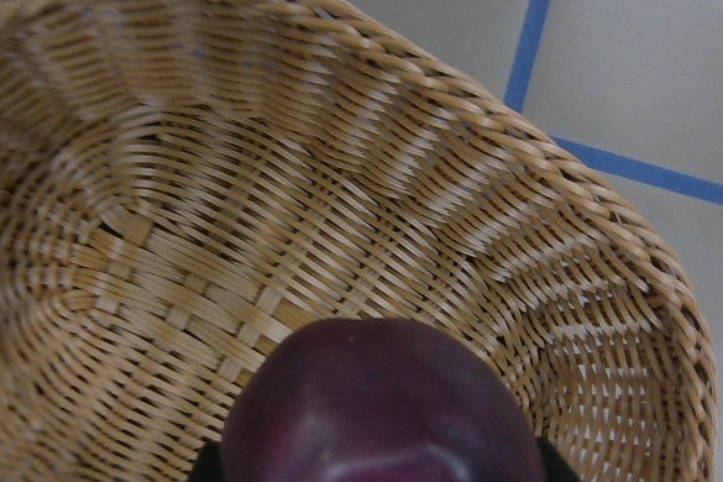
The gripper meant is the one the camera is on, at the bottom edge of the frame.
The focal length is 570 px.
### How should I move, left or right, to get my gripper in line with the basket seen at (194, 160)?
Left

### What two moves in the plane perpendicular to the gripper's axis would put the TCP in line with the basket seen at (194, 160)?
Left: 0.069 m and up: 0.088 m

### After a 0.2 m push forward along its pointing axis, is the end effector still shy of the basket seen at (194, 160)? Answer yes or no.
No

